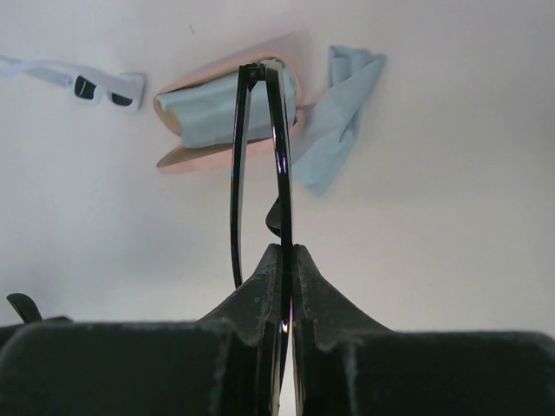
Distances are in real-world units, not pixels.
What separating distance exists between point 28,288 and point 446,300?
0.571 metres

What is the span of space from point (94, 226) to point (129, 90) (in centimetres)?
18.1

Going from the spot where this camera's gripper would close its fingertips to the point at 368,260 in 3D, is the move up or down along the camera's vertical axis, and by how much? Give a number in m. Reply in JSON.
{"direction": "down", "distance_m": 0.027}

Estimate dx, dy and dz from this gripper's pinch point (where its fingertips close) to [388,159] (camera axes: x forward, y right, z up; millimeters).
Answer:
(161, 89, 58)

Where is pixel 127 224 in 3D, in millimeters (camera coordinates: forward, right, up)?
(462, -182, -20)

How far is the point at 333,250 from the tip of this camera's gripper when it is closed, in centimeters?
18.7

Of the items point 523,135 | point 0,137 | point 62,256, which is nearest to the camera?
point 523,135

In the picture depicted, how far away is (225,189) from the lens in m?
0.391

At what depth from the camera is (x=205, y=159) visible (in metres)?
0.340

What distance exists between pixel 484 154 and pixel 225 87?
23.1cm

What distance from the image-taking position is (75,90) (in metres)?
0.528

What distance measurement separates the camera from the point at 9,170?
1.981 ft

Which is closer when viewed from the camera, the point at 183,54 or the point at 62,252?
the point at 183,54

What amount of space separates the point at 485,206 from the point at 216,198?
253 millimetres

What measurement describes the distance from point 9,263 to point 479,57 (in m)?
0.677

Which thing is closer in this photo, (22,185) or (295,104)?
(295,104)

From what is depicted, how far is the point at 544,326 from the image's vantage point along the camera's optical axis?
0.250m

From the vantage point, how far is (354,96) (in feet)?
1.020

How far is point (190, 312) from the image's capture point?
0.406 metres

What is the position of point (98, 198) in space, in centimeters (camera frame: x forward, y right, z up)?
(49.1, -23.2, 1.3)

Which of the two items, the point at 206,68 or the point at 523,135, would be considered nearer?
the point at 523,135

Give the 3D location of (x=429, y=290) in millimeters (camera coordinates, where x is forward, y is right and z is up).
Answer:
(288, 120, -65)

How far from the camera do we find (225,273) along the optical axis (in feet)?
1.267

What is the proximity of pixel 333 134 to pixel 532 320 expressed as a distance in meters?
0.202

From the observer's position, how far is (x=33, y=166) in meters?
0.570

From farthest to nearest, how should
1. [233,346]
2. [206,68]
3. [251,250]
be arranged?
[206,68]
[251,250]
[233,346]

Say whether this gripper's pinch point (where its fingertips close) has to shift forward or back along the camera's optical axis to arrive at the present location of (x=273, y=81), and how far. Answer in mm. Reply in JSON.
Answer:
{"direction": "back", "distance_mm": 41}
